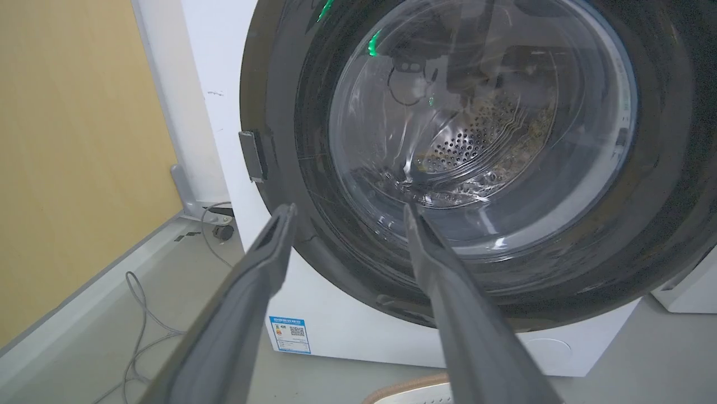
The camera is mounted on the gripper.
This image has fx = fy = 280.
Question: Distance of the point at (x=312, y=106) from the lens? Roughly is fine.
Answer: 31cm

